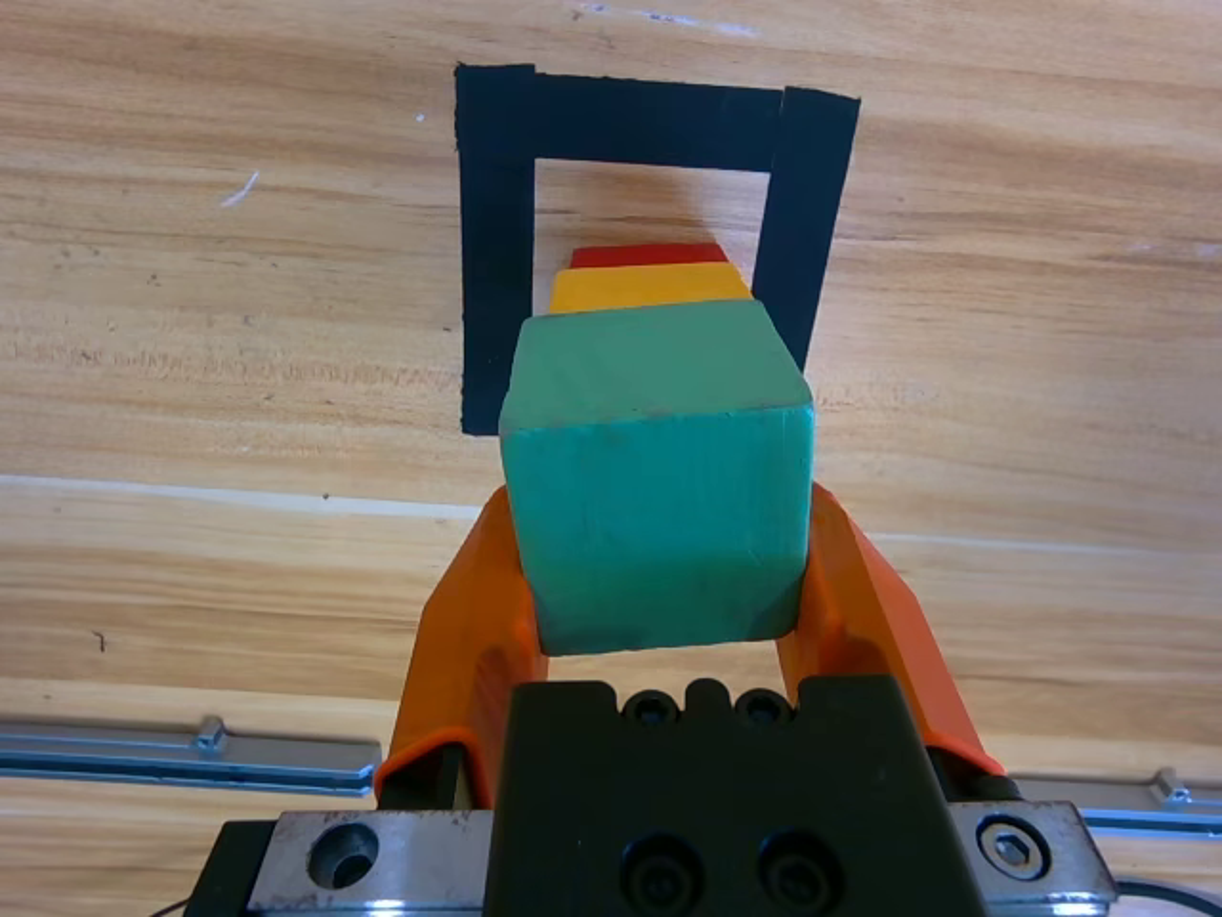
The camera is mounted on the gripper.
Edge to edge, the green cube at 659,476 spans 4.0 centimetres.
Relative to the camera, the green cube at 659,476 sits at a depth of 10.0 centimetres.
